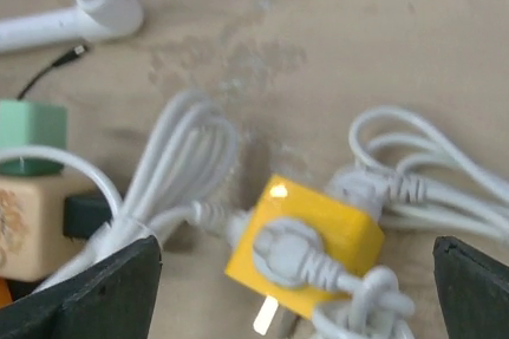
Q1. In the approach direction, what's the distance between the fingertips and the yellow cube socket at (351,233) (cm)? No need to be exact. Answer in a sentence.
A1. In the gripper's forward direction, the gap from the tips to the yellow cube socket at (351,233) measures 6cm.

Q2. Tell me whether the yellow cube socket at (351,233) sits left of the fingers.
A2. No

